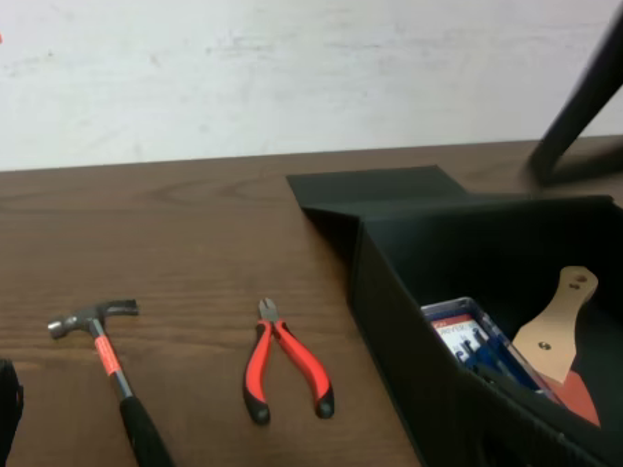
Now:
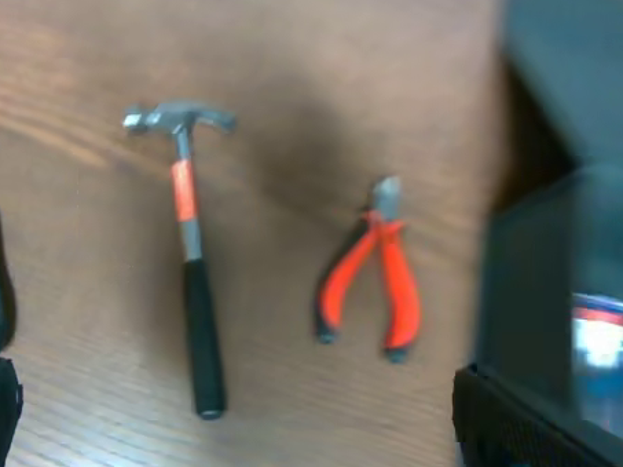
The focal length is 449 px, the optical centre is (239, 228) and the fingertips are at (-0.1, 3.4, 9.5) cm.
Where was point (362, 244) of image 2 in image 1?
[263, 340]
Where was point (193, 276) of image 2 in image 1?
[129, 409]
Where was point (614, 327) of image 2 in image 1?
[463, 324]
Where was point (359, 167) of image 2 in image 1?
[241, 303]
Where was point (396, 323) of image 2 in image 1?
[314, 381]
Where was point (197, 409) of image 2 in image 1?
out of view
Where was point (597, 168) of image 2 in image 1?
[366, 218]
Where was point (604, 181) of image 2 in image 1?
[375, 224]
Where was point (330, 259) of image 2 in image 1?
[246, 361]
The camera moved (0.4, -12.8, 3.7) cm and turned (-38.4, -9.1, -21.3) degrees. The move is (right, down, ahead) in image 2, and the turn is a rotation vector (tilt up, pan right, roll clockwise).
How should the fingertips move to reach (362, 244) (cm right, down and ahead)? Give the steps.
In image 1: (263, 340)
Lens distortion: small
Without the rotation = (263, 340) rotated by (38.4, 9.1, 21.3) degrees = (355, 47)
Disparity in y = 47 − 244 = -197 px
Pixels from centre = 47 − 228 = -181 px
Depth = (focal length × move down − pixels from centre × move ahead) / disparity = (449 × (-12.8) − (-181) × 3.7) / (-197) = (-5747.2 − (-669.7)) / (-197) = -5077.5 / (-197) = 25.8 cm
Right of the camera = (x − centre x) × depth / focal length = (362 − 239) × 25.8 / 449 = 7.1 cm
Down from the camera = (y − centre y) × depth / focal length = (244 − 228) × 25.8 / 449 = 0.9 cm
From the fingertips = (right, down, depth) − fingertips = (7.1, 0.9, 25.8) − (-0.1, 3.4, 9.5) = (7.2, -2.5, 16.3) cm
Between the fingers? no
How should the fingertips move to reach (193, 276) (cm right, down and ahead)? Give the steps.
In image 1: (129, 409)
Lens distortion: small
Without the rotation = (129, 409) rotated by (38.4, 9.1, 21.3) degrees = (205, 63)
Disparity in y = 63 − 276 = -213 px
Pixels from centre = 63 − 228 = -165 px
Depth = (focal length × move down − pixels from centre × move ahead) / disparity = (449 × (-12.8) − (-165) × 3.7) / (-213) = (-5747.2 − (-610.5)) / (-213) = -5136.7 / (-213) = 24.1 cm
Right of the camera = (x − centre x) × depth / focal length = (193 − 239) × 24.1 / 449 = -2.5 cm
Down from the camera = (y − centre y) × depth / focal length = (276 − 228) × 24.1 / 449 = 2.6 cm
From the fingertips = (right, down, depth) − fingertips = (-2.5, 2.6, 24.1) − (-0.1, 3.4, 9.5) = (-2.4, -0.8, 14.6) cm
Between the fingers? no
